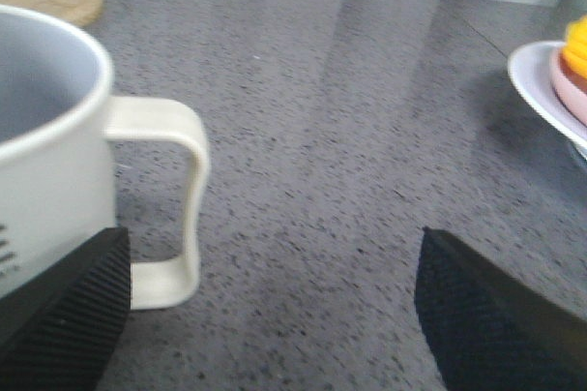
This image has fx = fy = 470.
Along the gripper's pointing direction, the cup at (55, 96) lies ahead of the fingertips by 51 mm.
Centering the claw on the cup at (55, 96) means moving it 72 mm to the left and 33 mm up.
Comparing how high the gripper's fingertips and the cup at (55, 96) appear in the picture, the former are lower.
